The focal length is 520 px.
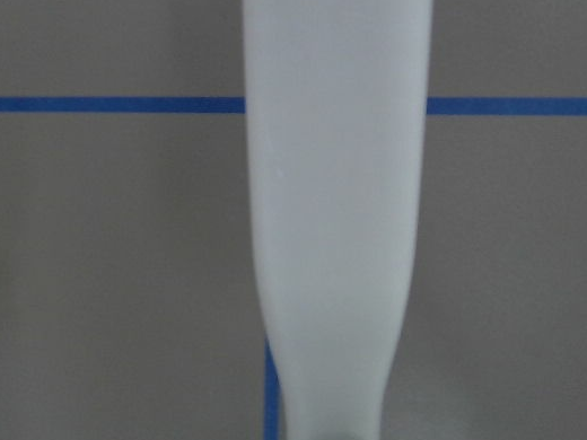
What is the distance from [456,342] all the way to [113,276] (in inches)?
8.93

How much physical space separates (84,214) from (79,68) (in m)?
0.094

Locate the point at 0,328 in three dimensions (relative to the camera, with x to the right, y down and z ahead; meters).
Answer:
(-0.209, 0.078, 0.370)

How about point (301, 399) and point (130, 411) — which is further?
point (130, 411)

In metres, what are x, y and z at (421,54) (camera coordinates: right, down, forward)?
(0.028, -0.036, 0.114)

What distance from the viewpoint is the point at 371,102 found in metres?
0.109

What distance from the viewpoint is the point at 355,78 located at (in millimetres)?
107

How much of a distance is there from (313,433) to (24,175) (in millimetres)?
295

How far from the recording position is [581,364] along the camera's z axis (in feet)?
1.049

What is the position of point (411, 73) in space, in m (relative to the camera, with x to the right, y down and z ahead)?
(0.025, -0.031, 0.112)

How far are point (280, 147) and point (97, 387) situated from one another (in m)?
0.319

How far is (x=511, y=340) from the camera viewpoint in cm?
32.2

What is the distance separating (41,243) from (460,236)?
0.274m

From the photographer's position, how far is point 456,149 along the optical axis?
0.303 m

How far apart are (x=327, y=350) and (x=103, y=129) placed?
26.0 cm

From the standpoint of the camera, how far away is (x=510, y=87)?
292 mm

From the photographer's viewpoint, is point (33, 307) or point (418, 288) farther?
point (33, 307)

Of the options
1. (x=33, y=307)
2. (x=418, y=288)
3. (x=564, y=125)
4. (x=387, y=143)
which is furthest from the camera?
(x=33, y=307)

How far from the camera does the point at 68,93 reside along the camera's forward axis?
328 mm

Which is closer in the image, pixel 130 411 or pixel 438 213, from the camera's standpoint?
pixel 438 213

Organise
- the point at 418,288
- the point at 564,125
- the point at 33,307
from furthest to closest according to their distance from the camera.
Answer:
the point at 33,307 → the point at 418,288 → the point at 564,125

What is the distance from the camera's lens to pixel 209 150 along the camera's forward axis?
323mm

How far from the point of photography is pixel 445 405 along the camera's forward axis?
0.337 m
